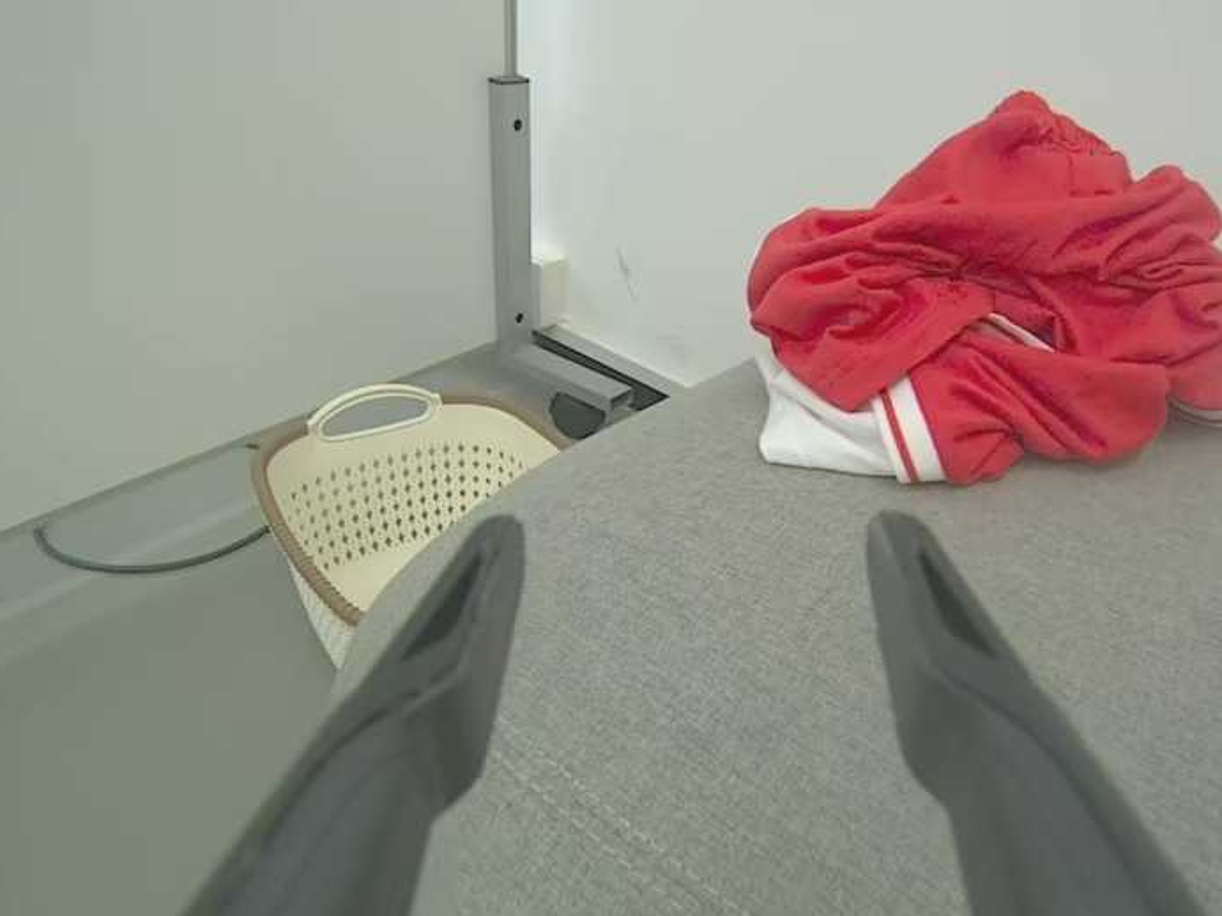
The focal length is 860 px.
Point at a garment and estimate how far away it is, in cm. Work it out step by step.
Pixel: (1003, 310)
Endpoints: (933, 152), (1045, 455)
Apparent size = sqrt((1045 - 933)**2 + (455 - 152)**2) = 323 px
Physical size ~ 13.8 cm
Distance = focal length * physical size / apparent size = 860 * 13.8 / 323 = 36.7 cm
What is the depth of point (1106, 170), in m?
0.371
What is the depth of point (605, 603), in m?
0.308
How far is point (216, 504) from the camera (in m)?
0.842
